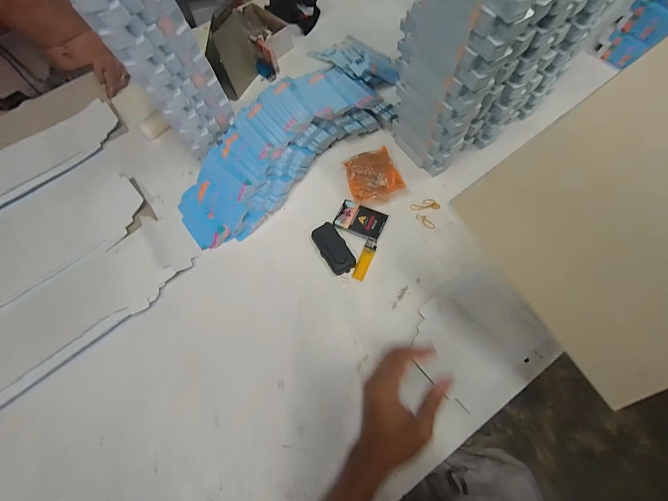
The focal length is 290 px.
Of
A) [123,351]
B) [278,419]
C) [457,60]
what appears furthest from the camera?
[123,351]

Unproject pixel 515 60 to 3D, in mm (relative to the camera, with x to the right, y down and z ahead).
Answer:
(285, -298, 453)

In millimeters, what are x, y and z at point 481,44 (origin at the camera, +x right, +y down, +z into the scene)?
(186, -261, 367)

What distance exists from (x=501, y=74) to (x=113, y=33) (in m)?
0.584

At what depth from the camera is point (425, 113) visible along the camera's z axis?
519 millimetres

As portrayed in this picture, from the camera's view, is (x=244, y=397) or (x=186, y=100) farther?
(x=186, y=100)

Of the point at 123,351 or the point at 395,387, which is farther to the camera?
the point at 123,351

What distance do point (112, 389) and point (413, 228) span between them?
2.049 feet

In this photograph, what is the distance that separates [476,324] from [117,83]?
1.034 meters

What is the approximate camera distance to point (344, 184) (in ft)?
2.062

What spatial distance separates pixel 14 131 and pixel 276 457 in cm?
118.9

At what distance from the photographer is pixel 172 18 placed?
1.481ft

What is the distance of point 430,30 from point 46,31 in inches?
38.49

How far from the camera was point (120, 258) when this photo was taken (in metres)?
0.584

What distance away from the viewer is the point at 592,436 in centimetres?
94.2

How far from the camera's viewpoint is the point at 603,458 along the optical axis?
0.912m

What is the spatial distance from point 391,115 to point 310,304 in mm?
443

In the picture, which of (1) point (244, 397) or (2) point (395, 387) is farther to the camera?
(1) point (244, 397)

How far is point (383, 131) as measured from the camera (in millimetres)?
680

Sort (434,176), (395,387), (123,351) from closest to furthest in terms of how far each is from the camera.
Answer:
(395,387)
(123,351)
(434,176)

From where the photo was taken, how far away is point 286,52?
784 millimetres

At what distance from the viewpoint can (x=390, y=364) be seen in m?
0.336

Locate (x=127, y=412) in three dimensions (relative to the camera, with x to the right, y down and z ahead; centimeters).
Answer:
(-35.2, 27.6, 49.3)
